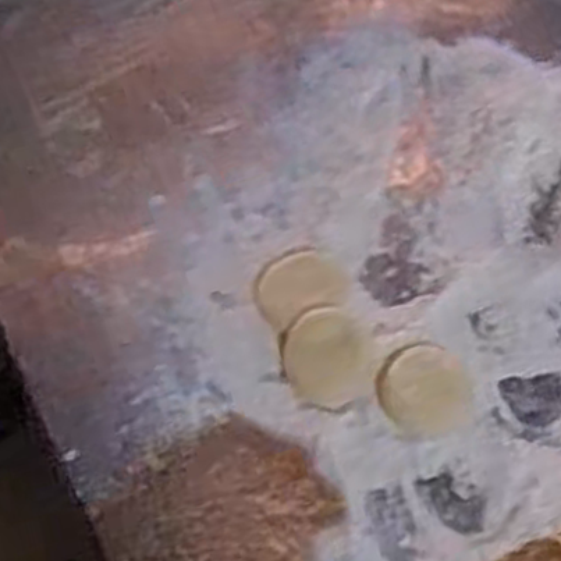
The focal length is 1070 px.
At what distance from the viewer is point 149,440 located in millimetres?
586

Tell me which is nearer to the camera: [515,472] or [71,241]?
[515,472]

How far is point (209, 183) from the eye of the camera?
0.658 meters

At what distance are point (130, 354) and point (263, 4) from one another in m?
0.264

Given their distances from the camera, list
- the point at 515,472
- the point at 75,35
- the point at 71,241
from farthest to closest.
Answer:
the point at 75,35 → the point at 71,241 → the point at 515,472

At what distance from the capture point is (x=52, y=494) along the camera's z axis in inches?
22.82

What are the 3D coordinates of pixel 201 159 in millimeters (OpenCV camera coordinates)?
(-49, -75, 666)

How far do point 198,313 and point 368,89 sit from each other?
0.614 ft

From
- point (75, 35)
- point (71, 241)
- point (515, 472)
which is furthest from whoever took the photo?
point (75, 35)

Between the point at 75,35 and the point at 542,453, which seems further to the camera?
the point at 75,35

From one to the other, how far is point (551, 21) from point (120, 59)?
29.3cm

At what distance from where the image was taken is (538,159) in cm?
65.4

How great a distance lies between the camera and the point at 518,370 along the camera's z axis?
1.953 feet

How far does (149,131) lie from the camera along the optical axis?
2.240 feet

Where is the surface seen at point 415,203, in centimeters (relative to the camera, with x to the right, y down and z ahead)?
(8.2, -4.6, 64.5)

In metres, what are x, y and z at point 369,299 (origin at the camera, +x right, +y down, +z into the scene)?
(0.051, 0.011, 0.611)

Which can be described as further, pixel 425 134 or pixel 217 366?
pixel 425 134

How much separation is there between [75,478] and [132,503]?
0.034m

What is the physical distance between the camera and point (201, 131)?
2.225ft

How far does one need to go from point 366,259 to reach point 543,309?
4.17 inches

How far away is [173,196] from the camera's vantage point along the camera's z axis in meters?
0.655

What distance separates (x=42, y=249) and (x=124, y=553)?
187mm

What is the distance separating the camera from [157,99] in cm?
69.1
